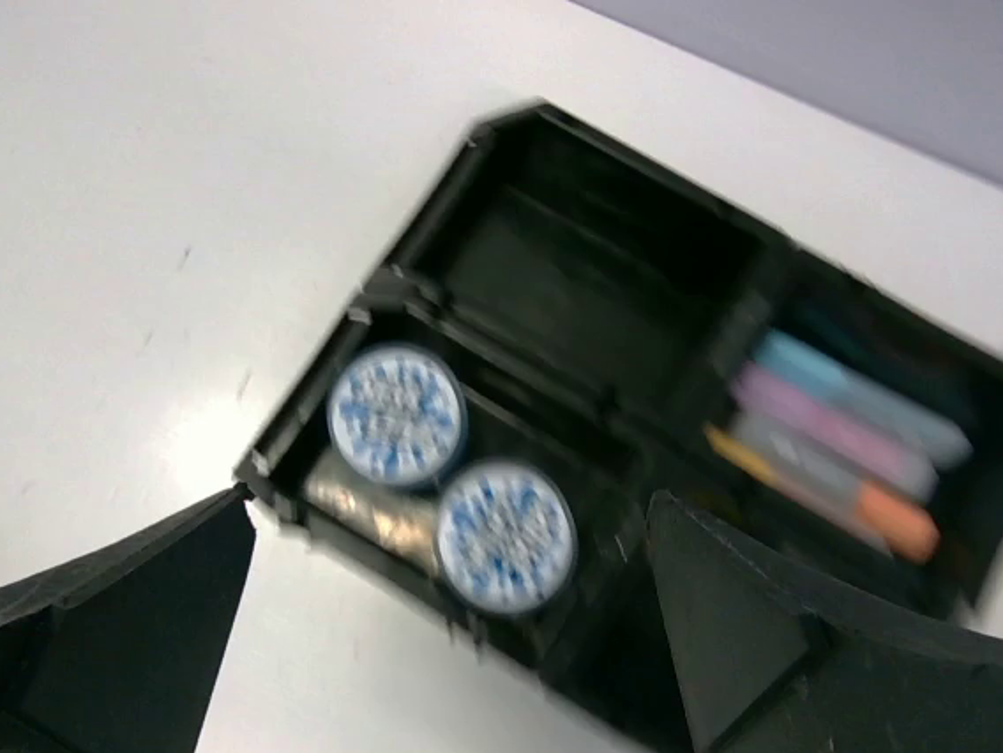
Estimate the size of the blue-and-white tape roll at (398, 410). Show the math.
Physical span ~ 6.5 cm
Opposite edges: (397, 345), (397, 485)
Span in the image = 485 - 345 = 140 px
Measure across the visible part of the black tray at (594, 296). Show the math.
Physical span ~ 29.8 cm
Opposite edges: (372, 277), (916, 609)
Span in the image = sqrt((916 - 372)**2 + (609 - 277)**2) = 637 px
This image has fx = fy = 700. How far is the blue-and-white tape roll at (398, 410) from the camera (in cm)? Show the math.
Distance from the camera = focal length * physical span / span in the image = 700 * 6.5 / 140 = 32.5 cm
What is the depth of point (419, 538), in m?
0.38
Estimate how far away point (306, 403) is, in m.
0.35
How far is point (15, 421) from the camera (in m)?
0.39
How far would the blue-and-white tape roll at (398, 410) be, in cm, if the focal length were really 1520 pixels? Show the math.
Distance from the camera = focal length * physical span / span in the image = 1520 * 6.5 / 140 = 70.6 cm
